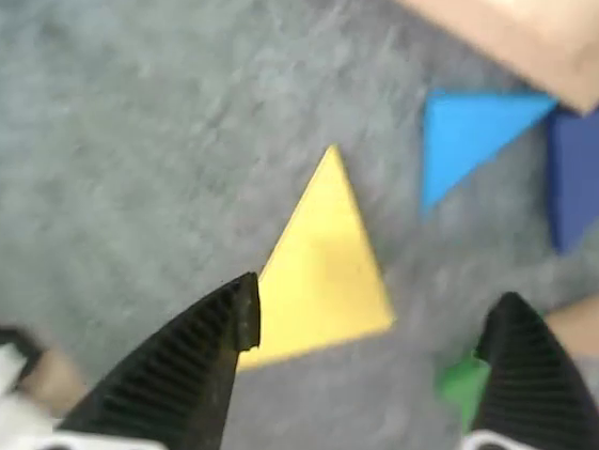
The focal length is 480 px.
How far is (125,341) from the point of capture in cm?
18.2

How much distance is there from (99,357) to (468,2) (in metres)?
0.172

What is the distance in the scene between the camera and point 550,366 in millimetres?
95

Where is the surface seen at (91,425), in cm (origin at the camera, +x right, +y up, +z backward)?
(-3.3, -3.2, -7.8)

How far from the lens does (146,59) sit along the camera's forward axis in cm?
13.7

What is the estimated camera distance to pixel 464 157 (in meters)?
0.147

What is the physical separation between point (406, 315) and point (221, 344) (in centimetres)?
9.8

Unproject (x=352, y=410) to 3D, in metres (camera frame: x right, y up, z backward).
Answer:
(0.022, -0.076, -0.202)

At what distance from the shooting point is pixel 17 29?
132 millimetres

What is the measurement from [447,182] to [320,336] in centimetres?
7.3

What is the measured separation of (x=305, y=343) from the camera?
18.3cm

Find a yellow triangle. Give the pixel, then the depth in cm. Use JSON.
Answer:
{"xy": [317, 268], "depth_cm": 16.9}

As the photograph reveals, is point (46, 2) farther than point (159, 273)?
No

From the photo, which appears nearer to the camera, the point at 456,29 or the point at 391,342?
the point at 456,29

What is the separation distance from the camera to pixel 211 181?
155 millimetres

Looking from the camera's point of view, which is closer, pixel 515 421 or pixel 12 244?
pixel 515 421

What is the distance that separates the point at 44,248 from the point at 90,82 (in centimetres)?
6.0

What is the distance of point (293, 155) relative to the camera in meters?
0.152

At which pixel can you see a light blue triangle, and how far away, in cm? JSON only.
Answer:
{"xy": [468, 134], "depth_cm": 14.3}
